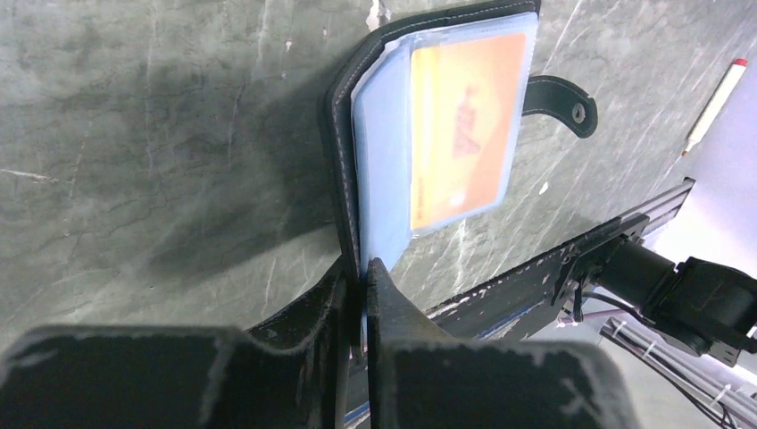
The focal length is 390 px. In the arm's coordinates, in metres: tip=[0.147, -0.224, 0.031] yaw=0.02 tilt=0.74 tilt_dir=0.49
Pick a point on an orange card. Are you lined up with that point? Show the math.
Orange card: pixel (466, 71)
Going straight down, the gripper lands at: (323, 229)
Error right in the image ≈ 0.072 m
Error up in the image ≈ 0.058 m
Image right, in the arm's axes = (cos(yaw), sin(yaw)) = (cos(0.02), sin(0.02)) = (1.000, 0.020)
Image up, in the arm's axes = (-sin(yaw), cos(yaw)) = (-0.020, 1.000)
Move = error right * image right + error up * image up = 0.072 * (1.000, 0.020) + 0.058 * (-0.020, 1.000) = (0.071, 0.059) m
Goal = tip + move = (0.147, -0.224) + (0.071, 0.059) = (0.218, -0.165) m
Length of the move = sqrt(0.071^2 + 0.059^2) = 0.092 m
Lined up (within 0.02 m)? 0.092 >= 0.02, so no
